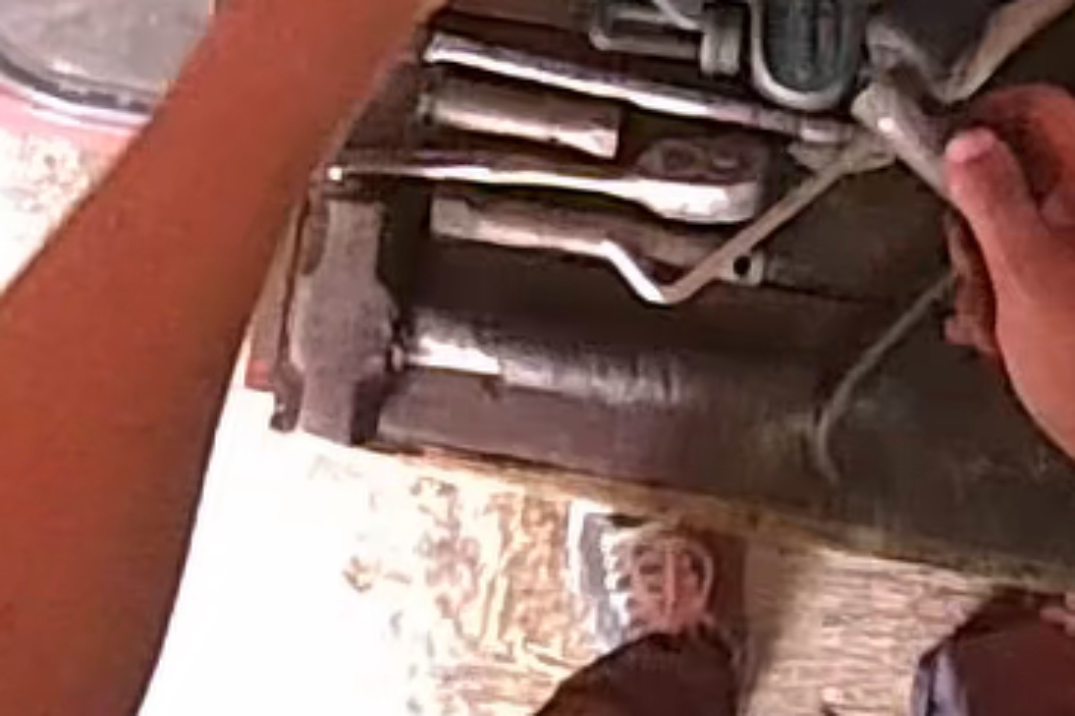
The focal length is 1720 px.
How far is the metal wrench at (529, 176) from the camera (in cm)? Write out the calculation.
Edge pixels: (334, 164), (766, 201)
Actual span across the line of sight ~ 19.2 cm
Apparent span = sqrt((766 - 334)**2 + (201 - 164)**2) = 434 px
Distance from the camera = focal length * actual span / apparent span = 1720 * 19.2 / 434 = 76.1 cm
